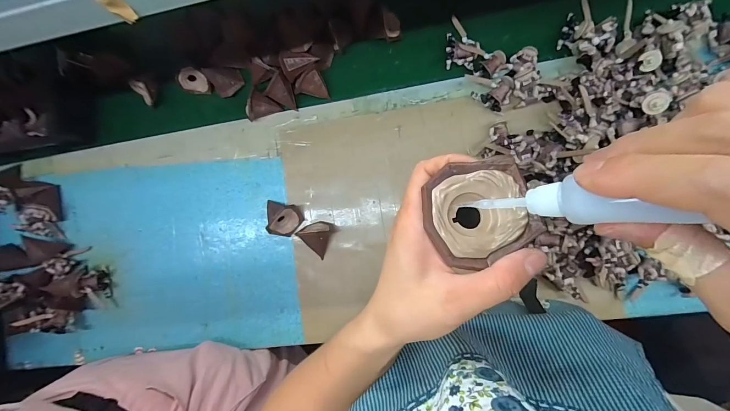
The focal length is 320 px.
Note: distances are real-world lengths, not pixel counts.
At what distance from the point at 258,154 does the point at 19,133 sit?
20.38 inches

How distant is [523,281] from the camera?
6.81 inches

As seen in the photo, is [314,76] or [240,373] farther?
[314,76]

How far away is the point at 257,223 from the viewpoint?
623mm

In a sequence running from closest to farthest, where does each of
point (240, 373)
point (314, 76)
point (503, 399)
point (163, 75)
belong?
point (503, 399) → point (240, 373) → point (314, 76) → point (163, 75)

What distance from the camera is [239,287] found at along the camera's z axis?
0.631 meters

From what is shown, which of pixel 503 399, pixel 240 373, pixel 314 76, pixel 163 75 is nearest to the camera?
pixel 503 399

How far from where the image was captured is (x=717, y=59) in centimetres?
49.9

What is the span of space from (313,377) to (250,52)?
58.4 cm

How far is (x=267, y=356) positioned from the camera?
0.608 meters

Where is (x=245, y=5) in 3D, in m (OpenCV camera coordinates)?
(-0.212, -0.358, 0.572)

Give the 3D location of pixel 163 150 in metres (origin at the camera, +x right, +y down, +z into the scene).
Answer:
(-0.421, -0.116, 0.670)

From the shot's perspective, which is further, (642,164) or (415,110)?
(415,110)

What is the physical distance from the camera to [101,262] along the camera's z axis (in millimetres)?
672

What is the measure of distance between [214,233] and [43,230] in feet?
1.220

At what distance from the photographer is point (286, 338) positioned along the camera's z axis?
2.007 ft

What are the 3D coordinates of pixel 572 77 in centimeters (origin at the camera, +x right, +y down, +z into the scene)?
(33.5, -20.7, 51.8)

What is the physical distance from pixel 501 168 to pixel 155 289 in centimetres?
71.2

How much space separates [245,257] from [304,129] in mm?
274

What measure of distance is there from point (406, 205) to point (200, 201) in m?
0.572

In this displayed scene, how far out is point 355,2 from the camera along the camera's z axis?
57.5 centimetres

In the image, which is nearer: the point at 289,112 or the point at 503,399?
the point at 503,399

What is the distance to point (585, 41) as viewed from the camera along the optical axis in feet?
1.666
